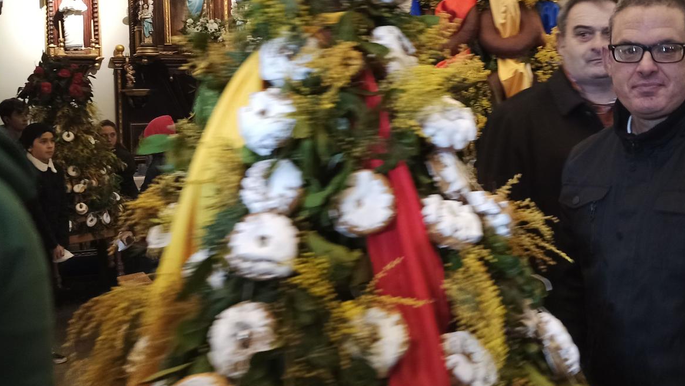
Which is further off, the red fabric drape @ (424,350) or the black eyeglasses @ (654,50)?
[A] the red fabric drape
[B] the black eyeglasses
[B] the black eyeglasses
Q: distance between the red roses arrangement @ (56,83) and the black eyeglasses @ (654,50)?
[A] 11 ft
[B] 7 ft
[A] 11 ft
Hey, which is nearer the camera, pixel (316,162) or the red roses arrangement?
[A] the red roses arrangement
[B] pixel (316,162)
[B] pixel (316,162)
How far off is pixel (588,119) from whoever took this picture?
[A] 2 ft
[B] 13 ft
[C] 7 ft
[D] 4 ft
[C] 7 ft
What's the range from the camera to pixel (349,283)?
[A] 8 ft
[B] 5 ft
[B] 5 ft
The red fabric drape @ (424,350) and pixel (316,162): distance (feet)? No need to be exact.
1 ft.
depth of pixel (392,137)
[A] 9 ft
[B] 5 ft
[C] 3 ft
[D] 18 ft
[B] 5 ft
